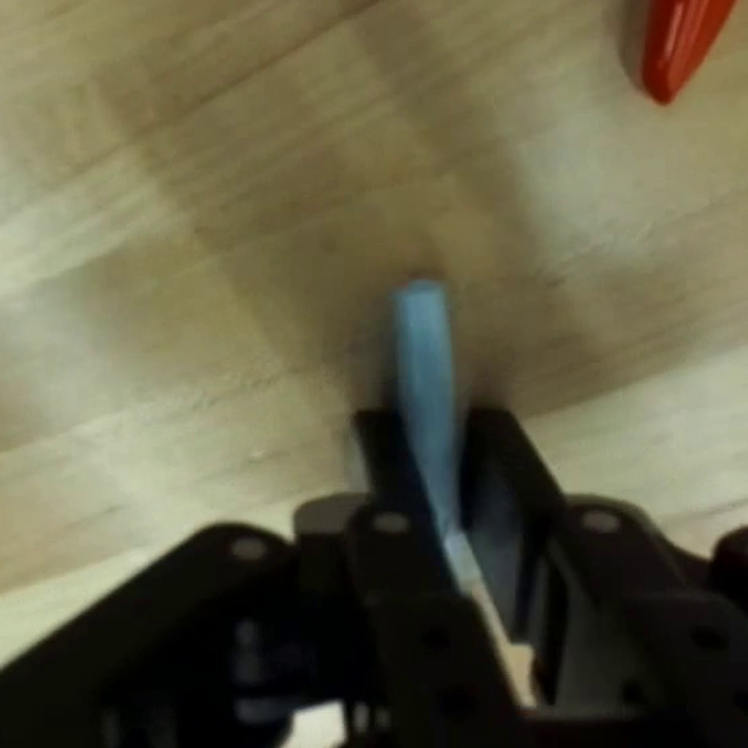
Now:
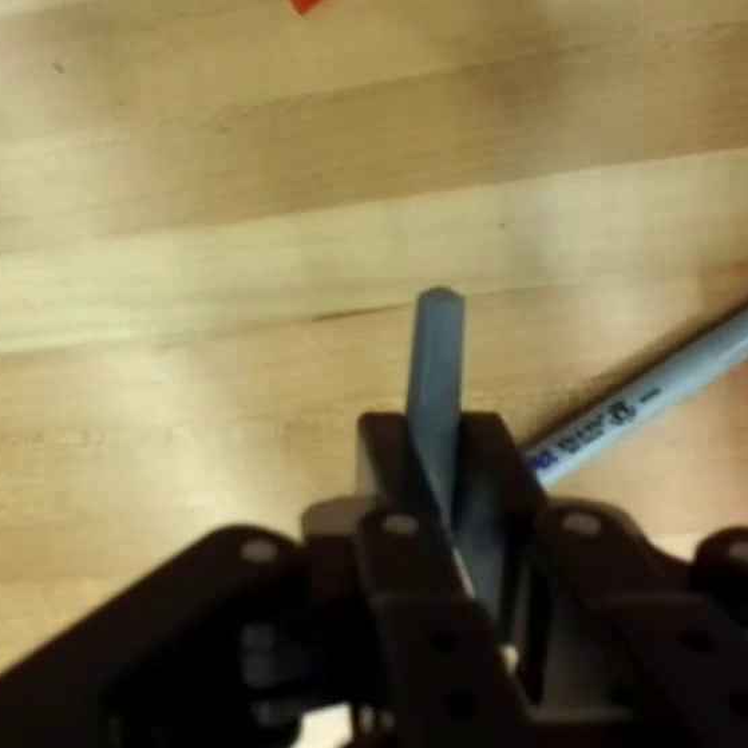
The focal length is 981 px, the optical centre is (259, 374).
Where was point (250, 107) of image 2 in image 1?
[592, 244]
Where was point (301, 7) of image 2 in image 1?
[663, 95]
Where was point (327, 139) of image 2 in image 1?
[702, 266]
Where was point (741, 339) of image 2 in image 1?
out of view
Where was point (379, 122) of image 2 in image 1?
out of view
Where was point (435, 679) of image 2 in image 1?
on the gripper
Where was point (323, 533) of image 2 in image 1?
on the gripper
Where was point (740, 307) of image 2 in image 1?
out of view
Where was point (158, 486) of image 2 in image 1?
out of view
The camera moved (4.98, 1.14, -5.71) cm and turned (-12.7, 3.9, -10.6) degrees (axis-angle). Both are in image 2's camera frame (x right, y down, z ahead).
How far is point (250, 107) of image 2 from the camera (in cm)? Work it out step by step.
In image 1: (592, 244)
Lens distortion: small
Without the rotation = (592, 244) rotated by (12.7, -3.9, 10.6) degrees = (572, 80)
Shift in x = 572 - 250 = 322 px
Pixels from centre = 572 - 259 = 313 px
Depth = (focal length * move right - pixels from centre * move ahead) / shift = (981 * 4.98 - 313 * (-5.71)) / 322 = (4885.38 - (-1787.23)) / 322 = 6672.61 / 322 = 20.7 cm
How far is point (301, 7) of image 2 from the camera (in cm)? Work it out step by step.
In image 1: (663, 95)
Lens distortion: small
Without the rotation = (663, 95) rotated by (12.7, -3.9, 10.6) degrees = (684, -66)
Shift in x = 684 - 301 = 383 px
Pixels from centre = 684 - 259 = 425 px
Depth = (focal length * move right - pixels from centre * move ahead) / shift = (981 * 4.98 - 425 * (-5.71)) / 383 = (4885.38 - (-2426.75)) / 383 = 7312.13 / 383 = 19.1 cm
